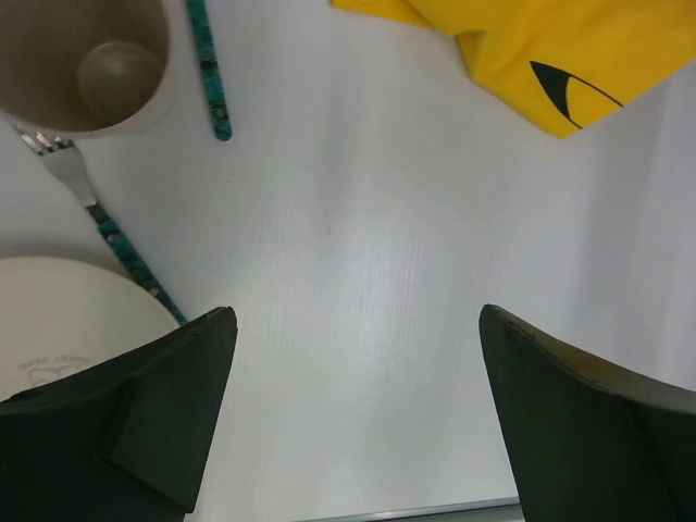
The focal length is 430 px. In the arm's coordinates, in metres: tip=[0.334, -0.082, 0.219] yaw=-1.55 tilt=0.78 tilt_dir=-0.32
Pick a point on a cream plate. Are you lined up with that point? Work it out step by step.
Cream plate: pixel (64, 315)
Where the gripper would land if it went straight down: (280, 251)
Error right in the image ≈ -0.154 m
Error up in the image ≈ -0.039 m
Image right, in the arm's axes = (cos(yaw), sin(yaw)) = (cos(-1.55), sin(-1.55)) = (0.021, -1.000)
Image up, in the arm's axes = (-sin(yaw), cos(yaw)) = (1.000, 0.021)
Move = error right × image right + error up × image up = -0.154 × (0.021, -1.000) + (-0.039) × (1.000, 0.021) = (-0.042, 0.153) m
New position = tip + move = (0.334, -0.082) + (-0.042, 0.153) = (0.292, 0.071) m
Length of the move = √((-0.042)² + 0.153²) = 0.159 m
Lined up (within 0.02 m)? 0.159 ≥ 0.02, so no
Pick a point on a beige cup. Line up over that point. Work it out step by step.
Beige cup: pixel (87, 65)
Where the gripper would land if it went straight down: (280, 251)
Error right in the image ≈ -0.122 m
Error up in the image ≈ 0.129 m
Image right, in the arm's axes = (cos(yaw), sin(yaw)) = (cos(-1.55), sin(-1.55)) = (0.021, -1.000)
Image up, in the arm's axes = (-sin(yaw), cos(yaw)) = (1.000, 0.021)
Move = error right × image right + error up × image up = -0.122 × (0.021, -1.000) + 0.129 × (1.000, 0.021) = (0.126, 0.125) m
New position = tip + move = (0.334, -0.082) + (0.126, 0.125) = (0.460, 0.043) m
Length of the move = √(0.126² + 0.125²) = 0.177 m
Already lined up (within 0.02 m)? 0.177 ≥ 0.02, so no
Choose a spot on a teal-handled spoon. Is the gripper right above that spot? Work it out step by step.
Teal-handled spoon: pixel (208, 65)
Where the gripper would land if it went straight down: (280, 251)
Error right in the image ≈ -0.047 m
Error up in the image ≈ 0.132 m
Image right, in the arm's axes = (cos(yaw), sin(yaw)) = (cos(-1.55), sin(-1.55)) = (0.021, -1.000)
Image up, in the arm's axes = (-sin(yaw), cos(yaw)) = (1.000, 0.021)
Move = error right × image right + error up × image up = -0.047 × (0.021, -1.000) + 0.132 × (1.000, 0.021) = (0.131, 0.050) m
New position = tip + move = (0.334, -0.082) + (0.131, 0.050) = (0.465, -0.032) m
Length of the move = √(0.131² + 0.050²) = 0.140 m
Lined up (within 0.02 m)? 0.140 ≥ 0.02, so no
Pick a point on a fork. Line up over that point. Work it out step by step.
Fork: pixel (64, 174)
Where the gripper would land if it went straight down: (280, 251)
Error right in the image ≈ -0.144 m
Error up in the image ≈ 0.059 m
Image right, in the arm's axes = (cos(yaw), sin(yaw)) = (cos(-1.55), sin(-1.55)) = (0.021, -1.000)
Image up, in the arm's axes = (-sin(yaw), cos(yaw)) = (1.000, 0.021)
Move = error right × image right + error up × image up = -0.144 × (0.021, -1.000) + 0.059 × (1.000, 0.021) = (0.056, 0.145) m
New position = tip + move = (0.334, -0.082) + (0.056, 0.145) = (0.390, 0.063) m
Length of the move = √(0.056² + 0.145²) = 0.155 m
Already lined up (within 0.02 m)? 0.155 ≥ 0.02, so no
